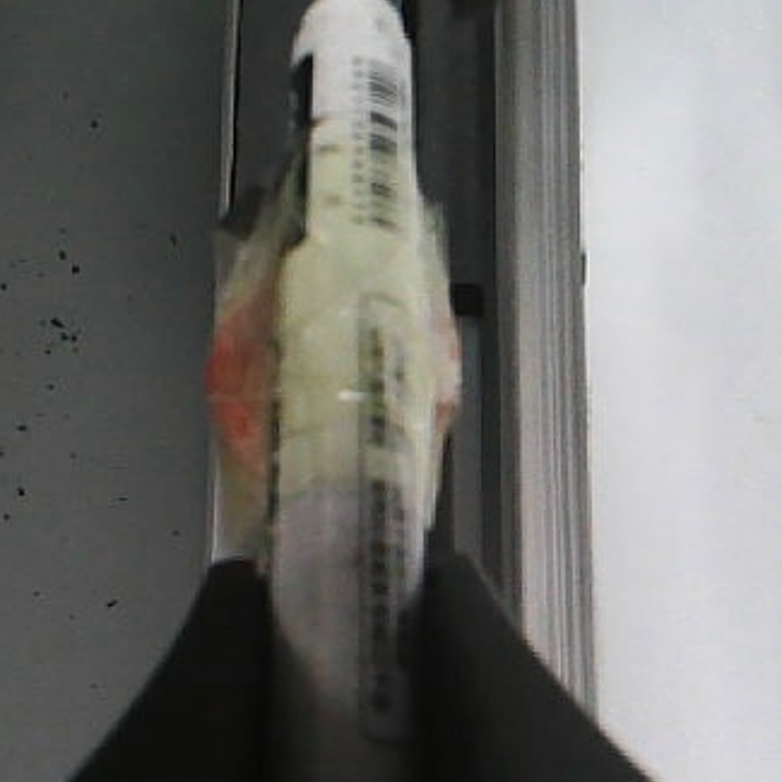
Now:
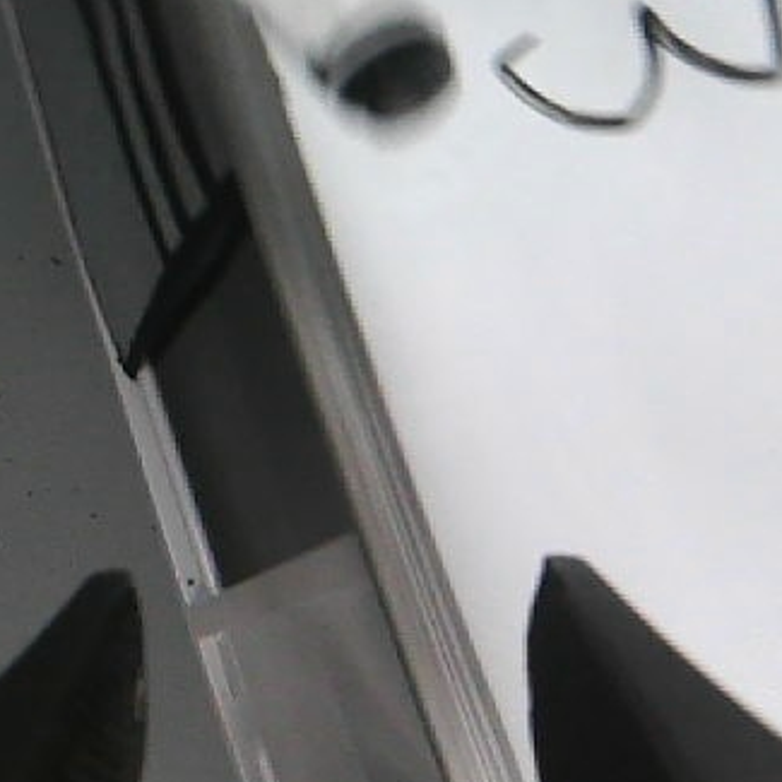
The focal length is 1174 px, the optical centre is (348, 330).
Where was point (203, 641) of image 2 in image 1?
hidden
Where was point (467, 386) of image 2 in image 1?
[689, 651]
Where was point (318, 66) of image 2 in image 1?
moved
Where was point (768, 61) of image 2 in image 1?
out of view
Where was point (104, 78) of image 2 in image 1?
hidden
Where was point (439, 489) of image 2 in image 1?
hidden
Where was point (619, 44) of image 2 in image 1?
out of view
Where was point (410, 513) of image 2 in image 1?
hidden
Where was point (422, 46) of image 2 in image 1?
moved
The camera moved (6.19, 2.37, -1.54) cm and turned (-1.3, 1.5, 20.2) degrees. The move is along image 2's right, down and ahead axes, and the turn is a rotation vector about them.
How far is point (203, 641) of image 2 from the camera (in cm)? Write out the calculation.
In image 1: hidden, so can't triangulate
Estimated depth ~ 67.2 cm
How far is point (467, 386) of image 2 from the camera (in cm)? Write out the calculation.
In image 1: (689, 651)
Lens distortion: small
Corrected for the turn = (689, 651) rotated by (1.3, -1.5, -20.2) degrees = (739, 491)
Disparity in x = 739 - 467 = 272 px
Pixels from centre = 739 - 348 = 391 px
Depth = (focal length * move right - pixels from centre * move ahead) / disparity = (1174 * 6.19 - 391 * (-1.54)) / 272 = (7267.06 - (-602.14)) / 272 = 7869.2 / 272 = 28.9 cm
